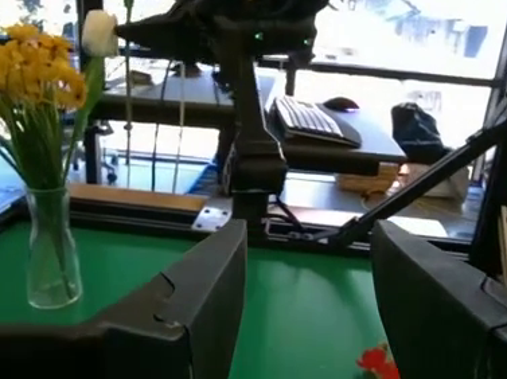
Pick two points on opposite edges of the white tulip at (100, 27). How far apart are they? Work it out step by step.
True size ~ 4.5 cm
Edges: (100, 10), (100, 55)
Size in the image = 55 - 10 = 45 px
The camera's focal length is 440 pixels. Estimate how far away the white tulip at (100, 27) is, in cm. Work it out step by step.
Distance = focal length * true size / size in the image = 440 * 4.5 / 45 = 44.0 cm
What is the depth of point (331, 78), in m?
3.408
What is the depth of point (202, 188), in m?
2.573
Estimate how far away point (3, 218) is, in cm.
65.7
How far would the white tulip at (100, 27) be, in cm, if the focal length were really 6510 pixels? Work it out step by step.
Distance = focal length * true size / size in the image = 6510 * 4.5 / 45 = 651.0 cm
